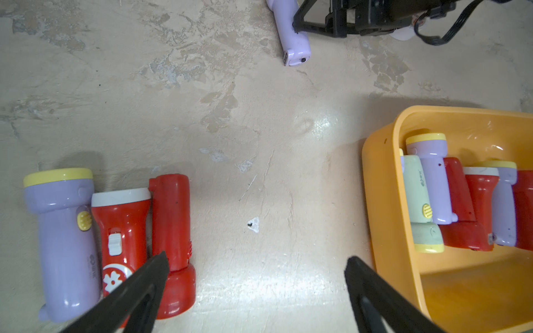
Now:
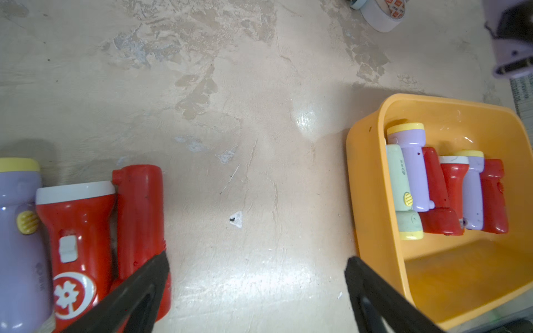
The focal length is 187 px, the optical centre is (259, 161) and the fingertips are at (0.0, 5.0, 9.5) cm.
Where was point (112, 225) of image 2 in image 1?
[149, 225]
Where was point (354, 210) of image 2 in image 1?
[369, 220]
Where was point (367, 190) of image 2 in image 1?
[382, 201]
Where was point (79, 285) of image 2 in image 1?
[122, 275]
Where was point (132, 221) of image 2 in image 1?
[164, 223]
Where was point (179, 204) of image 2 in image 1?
[203, 209]
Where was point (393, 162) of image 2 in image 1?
[410, 173]
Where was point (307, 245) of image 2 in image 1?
[321, 252]
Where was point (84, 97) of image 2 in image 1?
[126, 115]
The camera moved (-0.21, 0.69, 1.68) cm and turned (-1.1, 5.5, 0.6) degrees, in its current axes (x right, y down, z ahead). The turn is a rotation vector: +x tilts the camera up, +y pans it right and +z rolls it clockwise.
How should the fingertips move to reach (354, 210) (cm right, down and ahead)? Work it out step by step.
Match in image 1: (369, 220)
Lens distortion: small
Corrected for the turn = (369, 220) rotated by (1.1, -5.5, -0.6) degrees = (346, 212)
Shift in x = 346 − 354 = -8 px, too small to triangulate
Estimated depth ≈ 25.5 cm
Right of the camera ≈ 13.0 cm
Down from the camera ≈ 6.3 cm
Offset = (right, down, depth) − fingertips = (13.0, 6.3, 25.5) − (0.0, 5.0, 9.5) = (13.0, 1.3, 16.0) cm
Is that point where the fingertips would close? no
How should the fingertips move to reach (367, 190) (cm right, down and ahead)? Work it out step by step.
Match in image 1: (382, 201)
Lens distortion: small
Corrected for the turn = (382, 201) rotated by (1.1, -5.5, -0.6) degrees = (358, 194)
Shift in x = 358 − 367 = -9 px, too small to triangulate
Estimated depth ≈ 23.0 cm
Right of the camera ≈ 13.4 cm
Down from the camera ≈ 3.3 cm
Offset = (right, down, depth) − fingertips = (13.4, 3.3, 23.0) − (0.0, 5.0, 9.5) = (13.4, -1.7, 13.5) cm
Is that point where the fingertips would close? no
